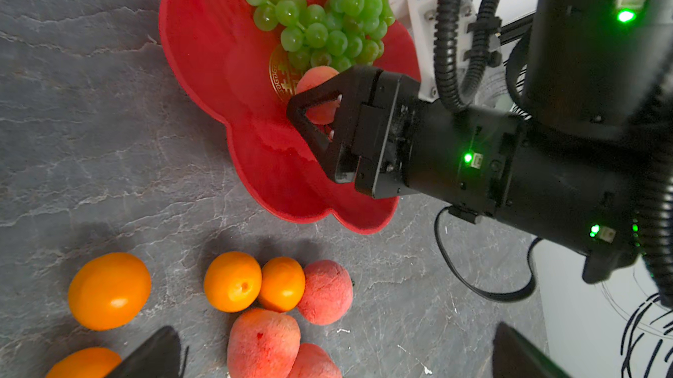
Q: lateral/vertical alignment correction for the grapes located at [349, 1]
In cm, please. Return JSON. Positive means right and down.
A: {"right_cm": 1.0, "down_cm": -6.5}
Q: What's the along-axis gap between the gripper tips and the grapes located at [349, 1]? In cm, please. Return JSON.
A: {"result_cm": 22.5}
